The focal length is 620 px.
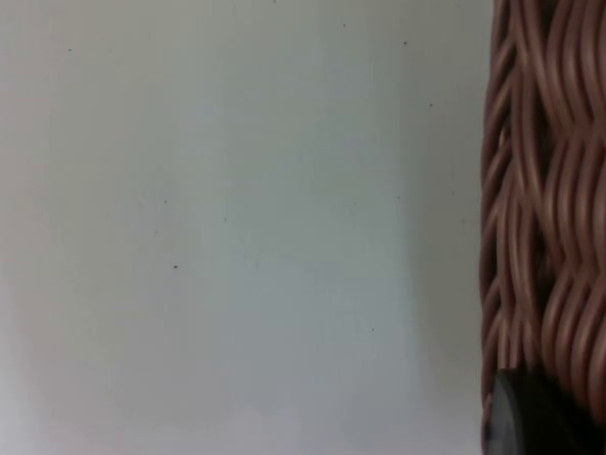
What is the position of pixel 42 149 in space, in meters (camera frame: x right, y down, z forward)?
(-0.094, -0.028, 0.231)

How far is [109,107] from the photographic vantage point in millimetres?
239

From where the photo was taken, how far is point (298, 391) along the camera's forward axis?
0.277m

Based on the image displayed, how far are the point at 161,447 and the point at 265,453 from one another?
0.148 feet

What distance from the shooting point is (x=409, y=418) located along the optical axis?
0.984ft

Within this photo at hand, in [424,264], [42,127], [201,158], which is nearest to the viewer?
[42,127]

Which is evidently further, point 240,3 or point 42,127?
point 240,3

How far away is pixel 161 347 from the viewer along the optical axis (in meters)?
0.253

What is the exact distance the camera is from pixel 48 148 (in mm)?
232

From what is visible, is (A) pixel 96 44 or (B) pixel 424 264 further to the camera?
(B) pixel 424 264

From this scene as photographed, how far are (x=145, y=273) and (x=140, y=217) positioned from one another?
0.073 ft

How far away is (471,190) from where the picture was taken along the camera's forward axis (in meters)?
0.304

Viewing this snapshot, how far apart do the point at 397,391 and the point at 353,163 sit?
0.361 feet

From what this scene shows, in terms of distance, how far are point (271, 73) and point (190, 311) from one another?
0.340 feet

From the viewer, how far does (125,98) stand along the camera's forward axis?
24.1 cm

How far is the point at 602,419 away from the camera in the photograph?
0.114 meters

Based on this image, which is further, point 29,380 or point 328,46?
point 328,46

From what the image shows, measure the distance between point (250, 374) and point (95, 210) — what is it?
94mm

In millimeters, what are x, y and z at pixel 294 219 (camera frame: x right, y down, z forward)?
(-4, -4, 270)

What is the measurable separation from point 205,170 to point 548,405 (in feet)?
0.550

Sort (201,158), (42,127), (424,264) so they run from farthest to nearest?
(424,264) > (201,158) > (42,127)

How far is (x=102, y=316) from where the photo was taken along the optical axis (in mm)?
243

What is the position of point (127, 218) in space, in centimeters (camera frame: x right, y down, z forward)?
(-6.8, -0.4, 24.4)
